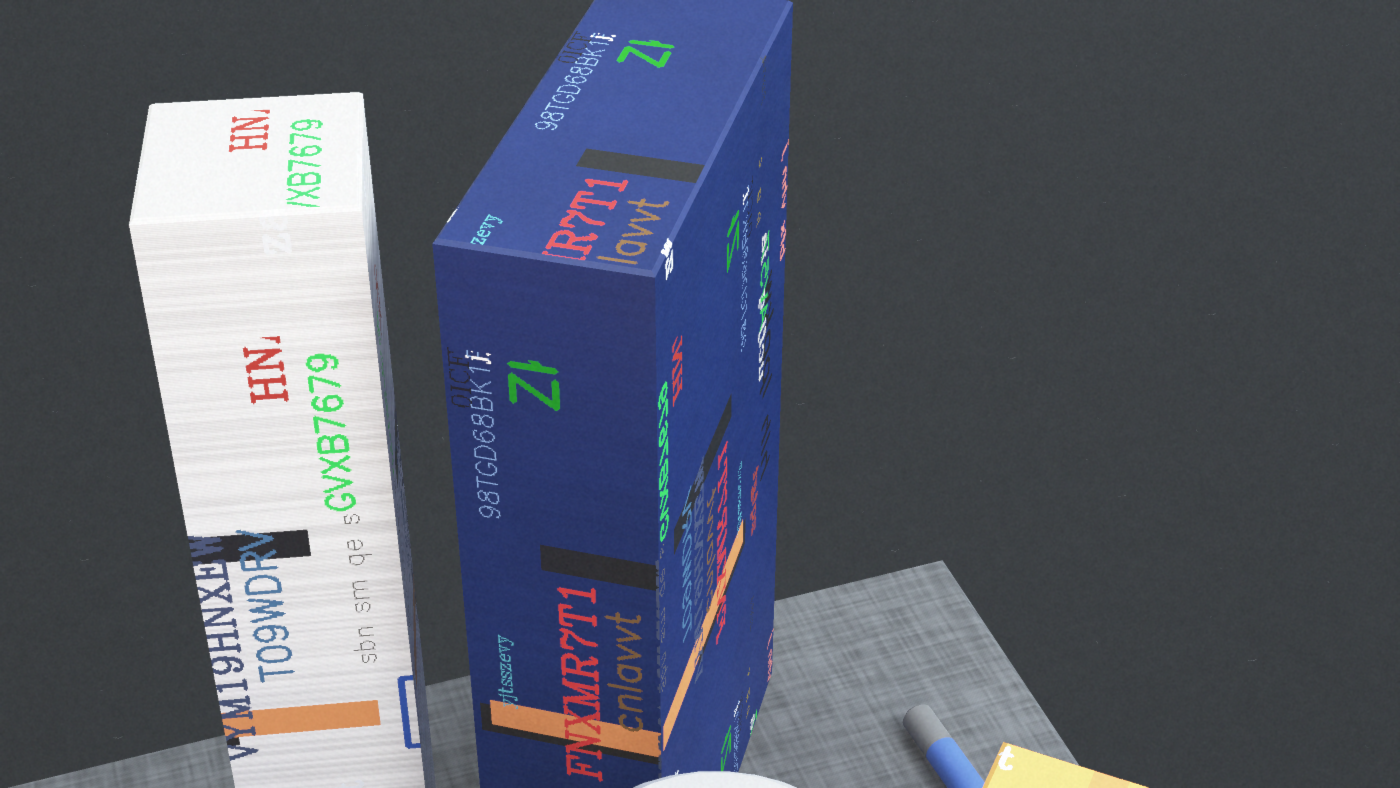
Of the point at 1357,510 and the point at 383,621, which lies nearer to the camera? the point at 383,621
depth from camera for the point at 474,570 0.41 m
Does the point at 933,218 or the point at 1364,443 sit farther from the camera? the point at 933,218
How far off is the point at 403,113 from the point at 474,570? 2.24 m
I want to know how far the point at 403,113 is from the camera. 2.59 m
Give me the range from the camera to the point at 954,203. 2.44 m
